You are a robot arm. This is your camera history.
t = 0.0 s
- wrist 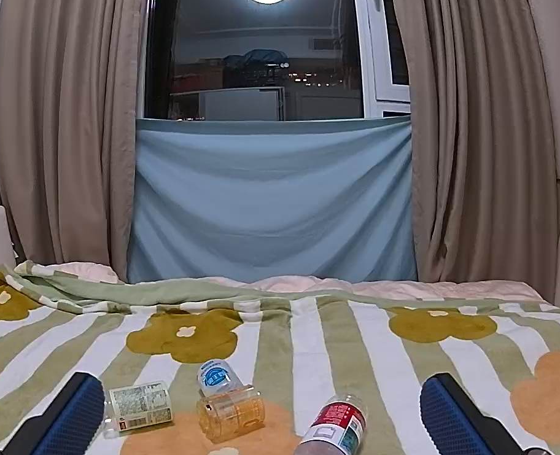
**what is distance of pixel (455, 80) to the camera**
1.107m

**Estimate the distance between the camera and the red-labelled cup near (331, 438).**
0.355m

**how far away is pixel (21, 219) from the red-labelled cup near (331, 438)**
1.303m

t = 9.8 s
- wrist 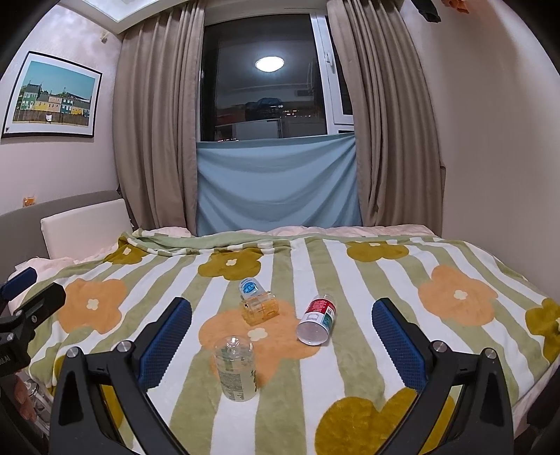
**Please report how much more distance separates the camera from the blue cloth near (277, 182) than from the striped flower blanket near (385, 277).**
0.723m

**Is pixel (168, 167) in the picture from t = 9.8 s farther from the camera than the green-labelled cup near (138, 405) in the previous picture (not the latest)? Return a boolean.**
true

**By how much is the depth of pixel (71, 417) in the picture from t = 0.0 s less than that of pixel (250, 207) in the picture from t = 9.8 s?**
1.275m

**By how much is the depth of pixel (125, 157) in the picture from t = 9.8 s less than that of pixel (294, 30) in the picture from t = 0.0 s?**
0.352m

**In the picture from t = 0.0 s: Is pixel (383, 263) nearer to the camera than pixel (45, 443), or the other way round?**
pixel (45, 443)

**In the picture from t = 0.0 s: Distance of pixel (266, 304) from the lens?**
0.870m

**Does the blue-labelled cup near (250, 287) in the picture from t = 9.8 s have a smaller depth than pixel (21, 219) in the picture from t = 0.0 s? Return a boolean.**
true

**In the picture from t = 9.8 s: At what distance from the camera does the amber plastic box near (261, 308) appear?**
0.485m

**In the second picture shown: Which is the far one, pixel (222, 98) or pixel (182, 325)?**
pixel (222, 98)

